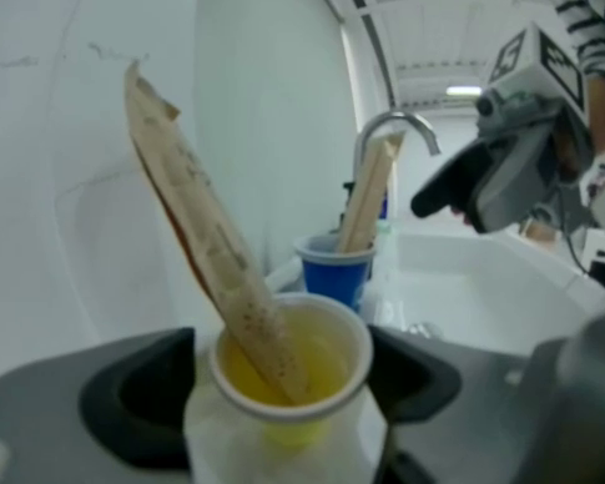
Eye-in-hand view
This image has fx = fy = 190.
**Which one's further back, the point at (x=296, y=175) or the point at (x=166, y=343)?**
point at (x=296, y=175)

**Is the point at (x=297, y=117) more than 1m from where the picture was taken?**
No.

**Estimate the camera's range to the point at (x=109, y=220). In m, please. A rough figure will do.**
0.14

**Next: depth of the point at (x=271, y=62) minus depth of the point at (x=453, y=205). In m, please. A rough figure will do.**
0.23

**Depth estimate for the point at (x=276, y=87), please. In m, please. A rough figure will do.**
0.41

**Based on this photo, what's the distance between the point at (x=166, y=343) and the point at (x=276, y=87), in m? A rough figure will do.**
0.57

